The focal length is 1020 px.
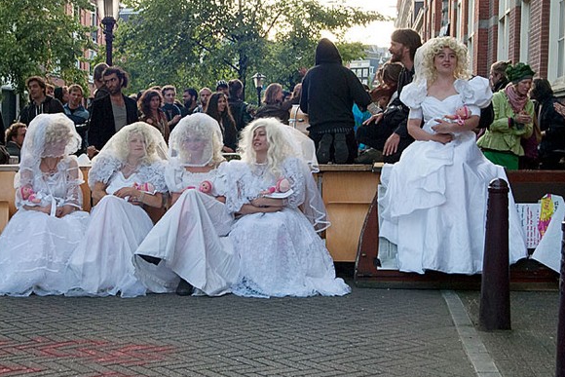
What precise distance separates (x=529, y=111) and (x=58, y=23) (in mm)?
27423

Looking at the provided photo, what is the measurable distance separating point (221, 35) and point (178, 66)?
253 centimetres

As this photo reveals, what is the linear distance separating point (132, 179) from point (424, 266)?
280 cm

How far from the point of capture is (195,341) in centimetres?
666

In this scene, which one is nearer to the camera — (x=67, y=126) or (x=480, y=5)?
(x=67, y=126)

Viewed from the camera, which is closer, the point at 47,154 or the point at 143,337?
the point at 143,337

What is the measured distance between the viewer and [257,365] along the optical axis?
5.96 meters

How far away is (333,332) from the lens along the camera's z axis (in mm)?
7013

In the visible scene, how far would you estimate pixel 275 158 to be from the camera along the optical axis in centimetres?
935

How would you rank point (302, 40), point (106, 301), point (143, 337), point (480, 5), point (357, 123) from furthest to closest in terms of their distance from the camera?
point (302, 40), point (480, 5), point (357, 123), point (106, 301), point (143, 337)

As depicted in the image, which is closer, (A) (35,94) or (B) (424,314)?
(B) (424,314)

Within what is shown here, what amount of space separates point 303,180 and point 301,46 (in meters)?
39.2

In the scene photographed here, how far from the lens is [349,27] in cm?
4998

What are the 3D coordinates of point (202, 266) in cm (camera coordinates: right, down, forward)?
(-70, 67, 881)

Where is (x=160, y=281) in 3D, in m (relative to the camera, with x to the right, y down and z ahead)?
(-1.07, 0.81, 8.94)

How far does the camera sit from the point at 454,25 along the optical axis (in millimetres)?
34358

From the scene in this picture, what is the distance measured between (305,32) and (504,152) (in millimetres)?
36436

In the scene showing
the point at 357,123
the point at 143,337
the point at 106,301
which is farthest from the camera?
the point at 357,123

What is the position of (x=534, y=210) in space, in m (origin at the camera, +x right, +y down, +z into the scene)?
(2.25, 0.20, 9.12)

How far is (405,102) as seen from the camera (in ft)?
30.5

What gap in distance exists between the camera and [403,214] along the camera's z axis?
356 inches

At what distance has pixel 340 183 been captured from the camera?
10.1 meters

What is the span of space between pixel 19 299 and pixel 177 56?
3982cm
